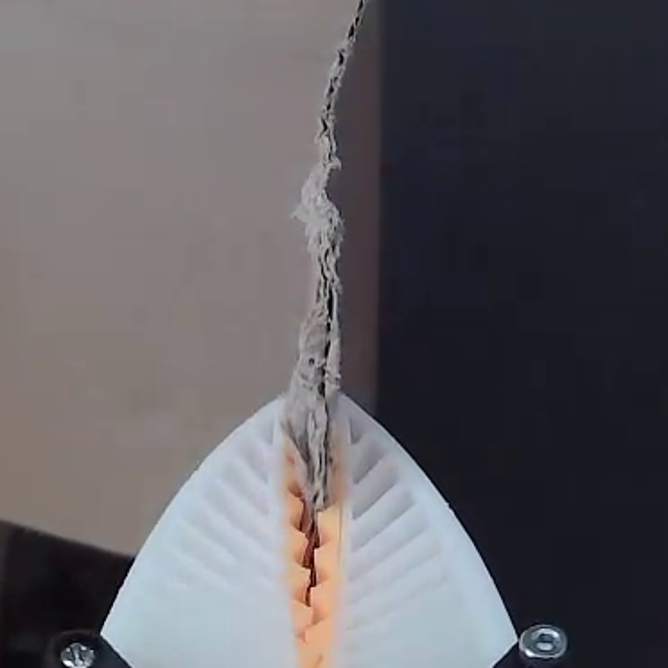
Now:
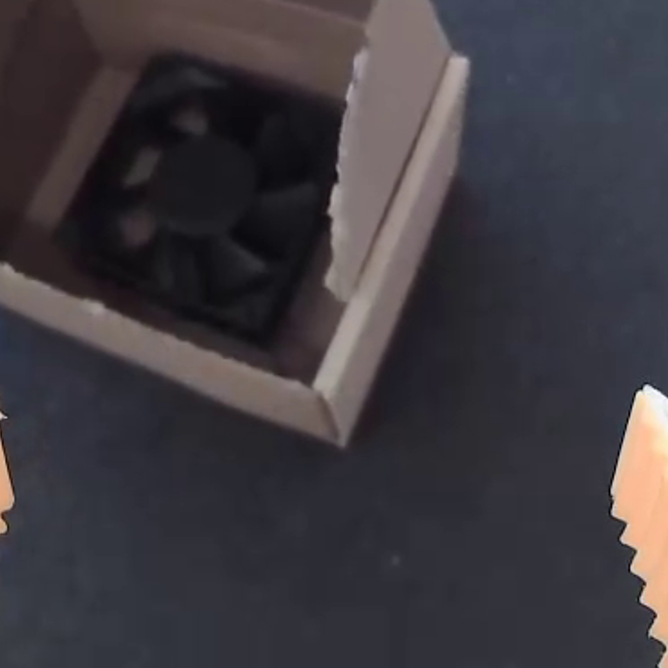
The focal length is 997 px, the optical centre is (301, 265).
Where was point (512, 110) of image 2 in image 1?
[531, 465]
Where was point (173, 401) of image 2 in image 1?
out of view
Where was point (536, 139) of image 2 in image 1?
[570, 504]
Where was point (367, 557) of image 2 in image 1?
out of view
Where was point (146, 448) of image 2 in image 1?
out of view
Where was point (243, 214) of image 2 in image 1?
out of view
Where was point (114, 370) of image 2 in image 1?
out of view
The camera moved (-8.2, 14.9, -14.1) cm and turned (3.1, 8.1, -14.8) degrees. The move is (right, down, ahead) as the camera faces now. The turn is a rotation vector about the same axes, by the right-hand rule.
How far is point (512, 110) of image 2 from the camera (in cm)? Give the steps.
In image 1: (531, 465)
Lens distortion: too large to triangulate
Depth ~ 41.6 cm
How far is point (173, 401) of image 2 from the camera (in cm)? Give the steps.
In image 1: out of view, so can't triangulate
Depth ~ 38.5 cm
